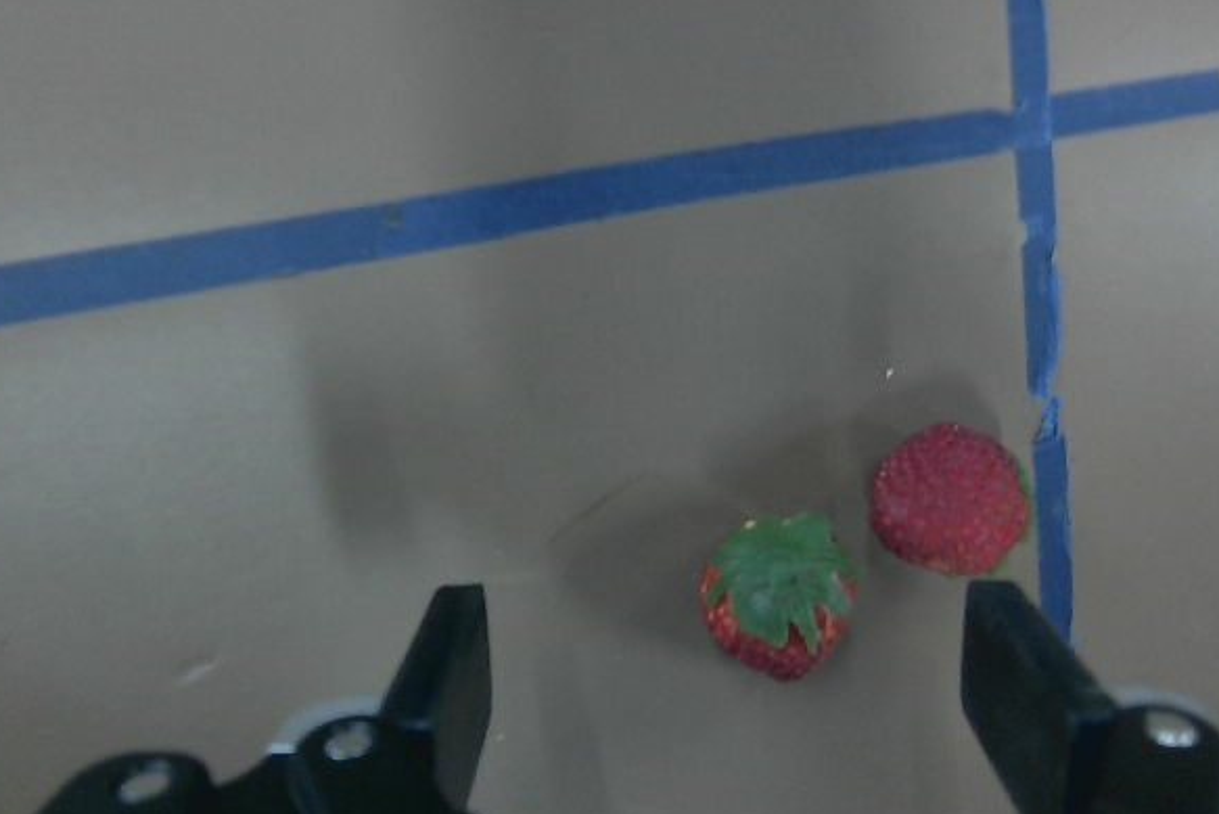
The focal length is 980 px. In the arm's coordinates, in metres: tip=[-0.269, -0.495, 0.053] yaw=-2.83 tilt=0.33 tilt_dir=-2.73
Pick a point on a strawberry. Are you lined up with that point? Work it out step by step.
Strawberry: at (776, 589)
Going straight down, the gripper lands at: (644, 538)
Error right in the picture: about 0.018 m
Error up in the picture: about -0.004 m
Picture right, in the arm's axes = (cos(yaw), sin(yaw)) = (cos(-2.83), sin(-2.83)) = (-0.952, -0.307)
Picture up, in the arm's axes = (-sin(yaw), cos(yaw)) = (0.307, -0.952)
Move = error right * picture right + error up * picture up = 0.018 * (-0.952, -0.307) + (-0.004) * (0.307, -0.952) = (-0.018, -0.002) m
Goal = tip + move = (-0.269, -0.495) + (-0.018, -0.002) = (-0.287, -0.497) m
Length of the move = sqrt((-0.018)^2 + (-0.002)^2) = 0.018 m
Lined up (within 0.02 m)? 0.018 < 0.02, so yes
